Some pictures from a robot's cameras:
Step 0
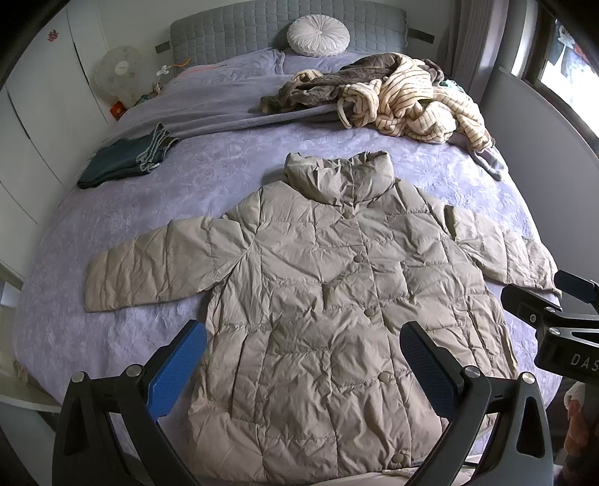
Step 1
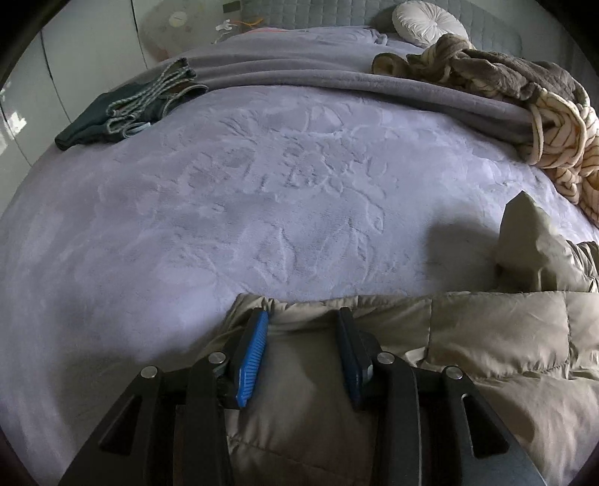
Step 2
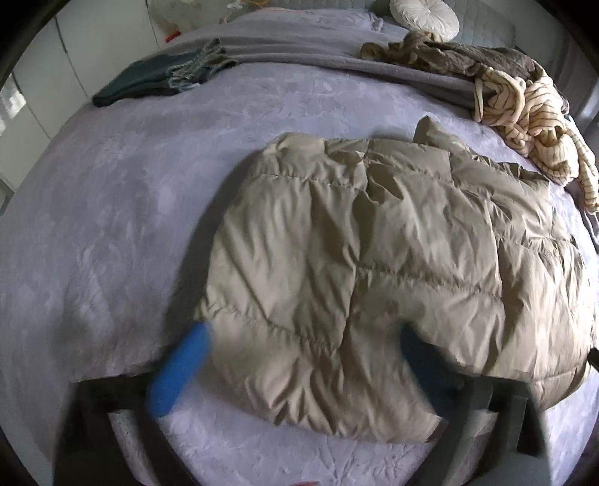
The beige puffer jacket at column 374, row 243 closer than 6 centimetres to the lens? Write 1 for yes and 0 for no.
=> 0
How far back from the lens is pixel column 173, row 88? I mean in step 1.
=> It's about 25.5 centimetres away.
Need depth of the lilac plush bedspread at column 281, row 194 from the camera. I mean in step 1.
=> I'd estimate 14.4 centimetres.
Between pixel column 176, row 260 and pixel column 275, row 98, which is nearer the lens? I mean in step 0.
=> I'd say pixel column 176, row 260.
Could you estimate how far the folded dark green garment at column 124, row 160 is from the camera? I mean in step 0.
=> Estimated at 52.1 centimetres.
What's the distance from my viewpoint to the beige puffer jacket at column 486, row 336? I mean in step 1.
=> Around 7.8 centimetres.
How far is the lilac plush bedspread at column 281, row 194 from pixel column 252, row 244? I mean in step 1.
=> ~4.0 centimetres
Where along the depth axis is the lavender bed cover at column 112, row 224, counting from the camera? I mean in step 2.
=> Somewhere near 19.4 centimetres.
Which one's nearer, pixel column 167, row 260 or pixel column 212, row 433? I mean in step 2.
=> Looks like pixel column 212, row 433.
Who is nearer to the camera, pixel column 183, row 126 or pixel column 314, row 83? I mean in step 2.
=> Pixel column 183, row 126 is in front.
